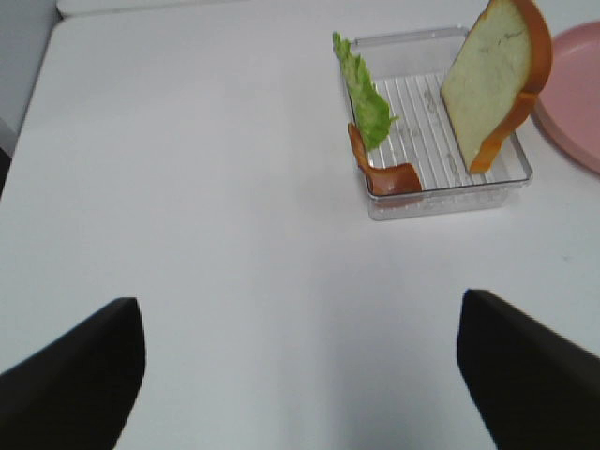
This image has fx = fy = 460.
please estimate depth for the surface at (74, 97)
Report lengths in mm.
Looks like 517 mm.
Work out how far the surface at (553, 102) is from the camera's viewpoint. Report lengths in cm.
Depth: 46.1 cm.
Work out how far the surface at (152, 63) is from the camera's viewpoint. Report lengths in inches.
Roughly 21.2 in from the viewpoint.
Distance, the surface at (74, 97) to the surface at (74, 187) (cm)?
12.4 cm
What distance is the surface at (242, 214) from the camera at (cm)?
Close to 42.7 cm.
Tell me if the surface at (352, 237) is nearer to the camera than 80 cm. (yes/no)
yes
